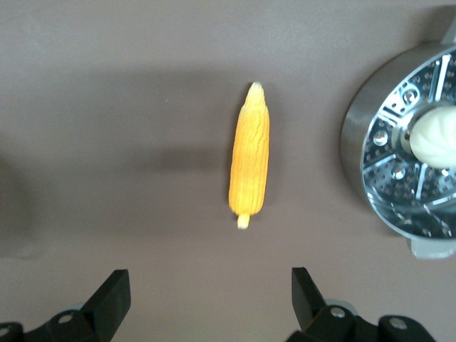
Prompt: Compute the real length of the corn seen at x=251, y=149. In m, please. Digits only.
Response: 0.206

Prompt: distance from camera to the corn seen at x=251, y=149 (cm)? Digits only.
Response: 35.2

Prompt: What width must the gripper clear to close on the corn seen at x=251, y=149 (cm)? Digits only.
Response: 4.7

